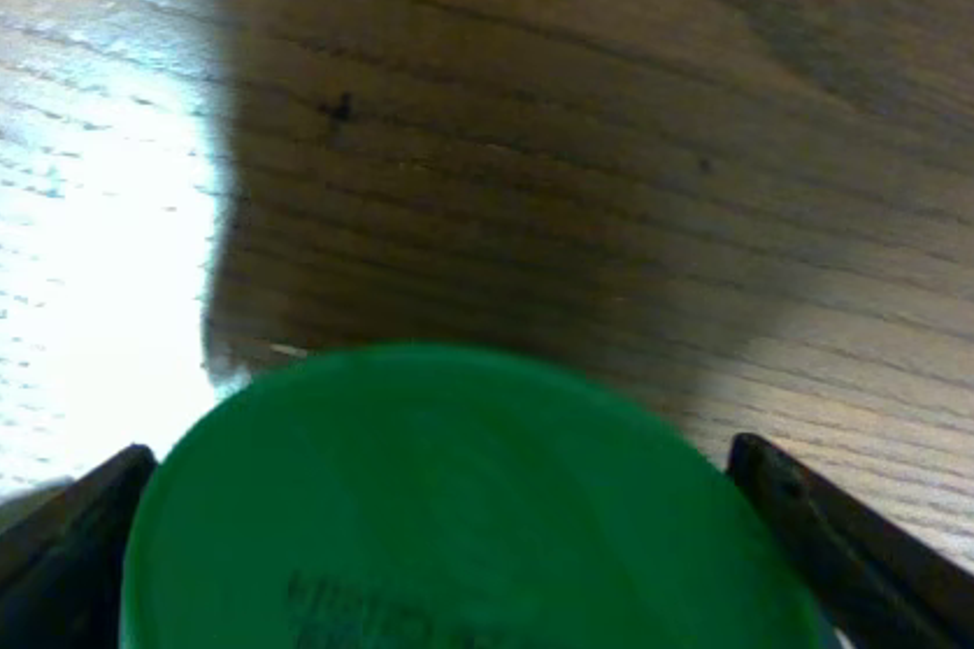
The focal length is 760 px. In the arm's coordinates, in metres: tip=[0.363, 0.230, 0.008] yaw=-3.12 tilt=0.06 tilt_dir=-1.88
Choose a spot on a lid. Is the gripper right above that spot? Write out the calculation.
Lid: pixel (424, 501)
Spot straight below the gripper: (426, 421)
Gap right in the picture ≈ -0.001 m
Gap up in the picture ≈ 0.016 m (as if seen from straight overhead; perspective puts the point's pixel below the landing spot)
Picture right, in the arm's axes = (cos(yaw), sin(yaw)) = (cos(-3.12), sin(-3.12)) = (-1.000, -0.022)
Picture up, in the arm's axes = (-sin(yaw), cos(yaw)) = (0.022, -1.000)
Move = gap right × picture right + gap up × picture up = -0.001 × (-1.000, -0.022) + 0.016 × (0.022, -1.000) = (0.001, -0.016) m
Goal = tip + move = (0.363, 0.230) + (0.001, -0.016) = (0.364, 0.214) m
Length of the move = √(0.001² + (-0.016)²) = 0.016 m
Lined up (within 0.02 m)? 0.016 < 0.02, so yes
